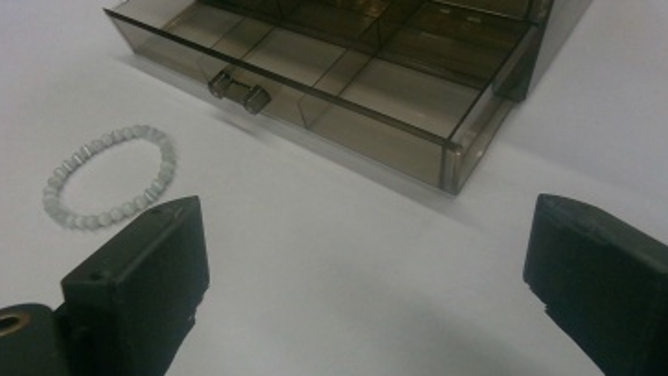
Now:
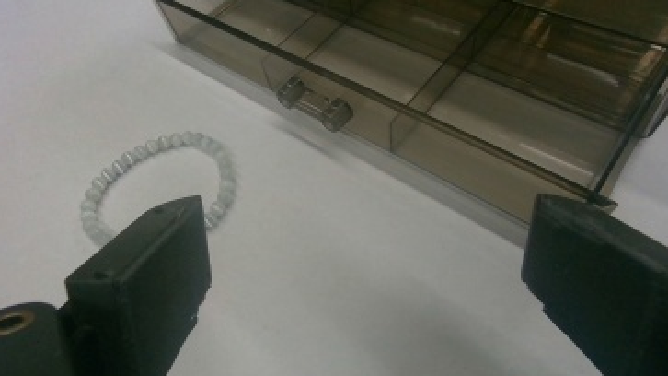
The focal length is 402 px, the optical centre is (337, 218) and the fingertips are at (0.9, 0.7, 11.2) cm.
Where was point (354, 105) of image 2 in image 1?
[270, 91]
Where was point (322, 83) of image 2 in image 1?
[247, 76]
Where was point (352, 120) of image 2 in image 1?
[270, 104]
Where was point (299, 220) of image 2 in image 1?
[225, 190]
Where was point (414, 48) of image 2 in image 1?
[335, 43]
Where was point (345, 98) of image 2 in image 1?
[262, 85]
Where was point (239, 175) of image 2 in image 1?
[178, 157]
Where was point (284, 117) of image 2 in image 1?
[218, 107]
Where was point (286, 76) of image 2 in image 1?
[216, 72]
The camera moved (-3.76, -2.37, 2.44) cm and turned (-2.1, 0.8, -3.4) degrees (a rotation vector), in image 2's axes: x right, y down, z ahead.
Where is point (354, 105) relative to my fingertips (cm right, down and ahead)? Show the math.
Same point in image 1: (270, 91)
Lens distortion: small
With the camera's turn undone = (270, 91) rotated by (2.1, -0.8, 3.4) degrees = (272, 70)
Disparity in x = 272 - 354 = -82 px
Pixels from centre = 272 - 337 = -65 px
Depth = (focal length × move right - pixels from centre × move ahead) / disparity = (402 × (-3.76) - (-65) × 2.44) / (-82) = (-1511.52 - (-158.6)) / (-82) = -1352.92 / (-82) = 16.5 cm
Right of the camera = (x - centre x) × depth / focal length = (354 - 337) × 16.5 / 402 = 0.7 cm
Down from the camera = (y - centre y) × depth / focal length = (105 - 218) × 16.5 / 402 = -4.6 cm
From the fingertips = (right, down, depth) - fingertips = (0.7, -4.6, 16.5) - (0.9, 0.7, 11.2) = (-0.2, -5.3, 5.3) cm
Would closing now pinch that exact spot? no
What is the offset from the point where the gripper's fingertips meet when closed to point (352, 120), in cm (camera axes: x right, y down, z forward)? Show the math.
Same point in image 1: (270, 104)
Lens distortion: small
With the camera's turn undone = (270, 104) rotated by (2.1, -0.8, 3.4) degrees = (271, 84)
Disparity in x = 271 - 352 = -81 px
Pixels from centre = 271 - 337 = -66 px
Depth = (focal length × move right - pixels from centre × move ahead) / disparity = (402 × (-3.76) - (-66) × 2.44) / (-81) = (-1511.52 - (-161.04)) / (-81) = -1350.48 / (-81) = 16.7 cm
Right of the camera = (x - centre x) × depth / focal length = (352 - 337) × 16.7 / 402 = 0.6 cm
Down from the camera = (y - centre y) × depth / focal length = (120 - 218) × 16.7 / 402 = -4.1 cm
From the fingertips = (right, down, depth) - fingertips = (0.6, -4.1, 16.7) - (0.9, 0.7, 11.2) = (-0.3, -4.8, 5.5) cm
Would closing now pinch that exact spot? no
